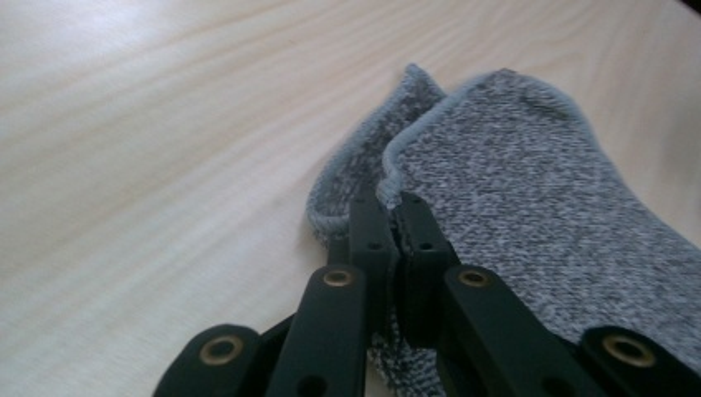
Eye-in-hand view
The point at <371, 376> or the point at <528, 184>, which one's closer? Tell me briefly.
The point at <371, 376>.
The point at <237, 80> or the point at <95, 111>, which one's closer? Tell me briefly.
The point at <95, 111>.
The point at <386, 47> or the point at <50, 288>, which one's closer? Tell me briefly.
The point at <50, 288>.
What's the camera's distance to the point at <564, 197>? (Unit: centimeters) Roughly is fine. Answer in a sentence.
That's 16 cm.
How distant is the point at <371, 376> from the point at <528, 184>? (Unit: centimeters) Roughly is fine. Tell me briefly.
About 12 cm.
